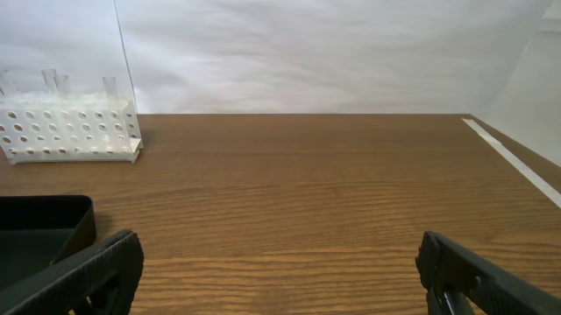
(1) Looking at the fingertips, which is closer: the rack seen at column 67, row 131 or the tray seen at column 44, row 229?
Solution: the tray
